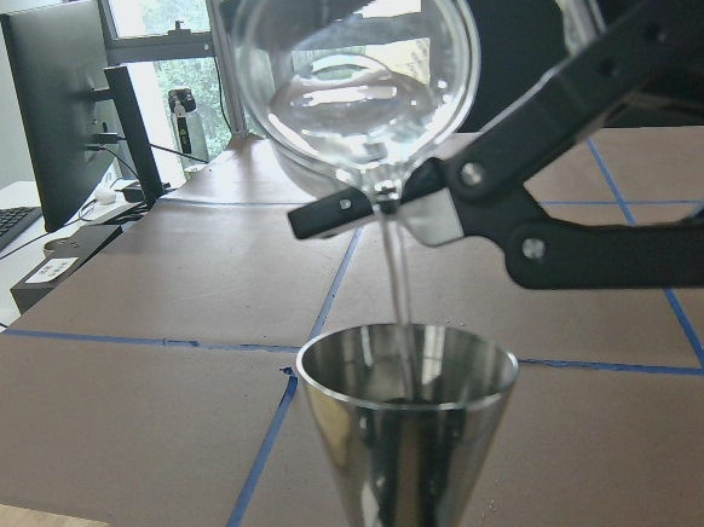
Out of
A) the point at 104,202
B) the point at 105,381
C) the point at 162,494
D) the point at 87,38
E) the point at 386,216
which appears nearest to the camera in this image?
the point at 386,216

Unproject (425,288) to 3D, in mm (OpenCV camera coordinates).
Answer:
(93, 31, 710)

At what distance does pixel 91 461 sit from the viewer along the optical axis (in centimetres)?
50.6

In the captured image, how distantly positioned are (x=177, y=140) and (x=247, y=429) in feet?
3.269

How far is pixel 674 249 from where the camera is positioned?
4.52 inches

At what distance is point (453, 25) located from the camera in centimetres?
13.5

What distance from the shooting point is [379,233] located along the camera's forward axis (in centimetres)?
85.7

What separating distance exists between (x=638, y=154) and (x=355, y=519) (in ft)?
3.445

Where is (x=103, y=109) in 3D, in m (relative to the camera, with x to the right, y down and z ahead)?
(-0.486, -0.302, 1.103)

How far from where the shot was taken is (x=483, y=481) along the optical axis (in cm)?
44.9

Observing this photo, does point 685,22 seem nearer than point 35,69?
Yes

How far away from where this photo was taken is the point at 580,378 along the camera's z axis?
0.538 m

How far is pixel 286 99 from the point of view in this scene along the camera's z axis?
14.6cm

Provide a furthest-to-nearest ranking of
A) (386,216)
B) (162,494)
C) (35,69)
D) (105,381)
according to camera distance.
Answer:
(35,69)
(105,381)
(162,494)
(386,216)

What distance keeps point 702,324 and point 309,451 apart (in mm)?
433

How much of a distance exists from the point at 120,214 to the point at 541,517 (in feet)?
3.374

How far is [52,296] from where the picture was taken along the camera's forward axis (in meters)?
0.774

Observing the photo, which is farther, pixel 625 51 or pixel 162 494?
pixel 162 494

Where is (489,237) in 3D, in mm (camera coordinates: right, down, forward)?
(32, -6, 129)

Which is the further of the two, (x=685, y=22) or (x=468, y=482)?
(x=468, y=482)

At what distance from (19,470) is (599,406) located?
52.1cm

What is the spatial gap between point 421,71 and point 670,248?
0.233ft

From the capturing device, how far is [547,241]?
123 mm
